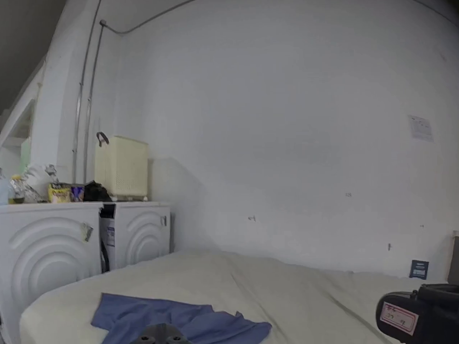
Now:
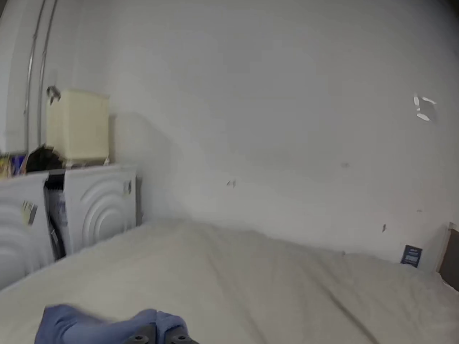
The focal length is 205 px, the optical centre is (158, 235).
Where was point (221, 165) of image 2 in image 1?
[242, 203]
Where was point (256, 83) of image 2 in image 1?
[270, 130]
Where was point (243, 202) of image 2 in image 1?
[262, 234]
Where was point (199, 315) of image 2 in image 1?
[223, 307]
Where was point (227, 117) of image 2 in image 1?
[247, 161]
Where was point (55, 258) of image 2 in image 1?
[102, 271]
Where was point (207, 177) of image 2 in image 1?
[231, 213]
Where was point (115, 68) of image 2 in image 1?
[151, 117]
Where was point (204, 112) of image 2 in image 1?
[228, 158]
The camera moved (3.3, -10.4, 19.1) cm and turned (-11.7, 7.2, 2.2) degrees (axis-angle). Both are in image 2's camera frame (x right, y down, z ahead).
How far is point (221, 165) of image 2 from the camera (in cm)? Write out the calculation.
Match in image 1: (242, 203)
Lens distortion: too large to triangulate
Depth by eye ≈ 111.7 cm
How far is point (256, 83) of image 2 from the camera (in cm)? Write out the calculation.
Match in image 1: (270, 130)
Lens distortion: too large to triangulate
Depth by eye ≈ 84.4 cm
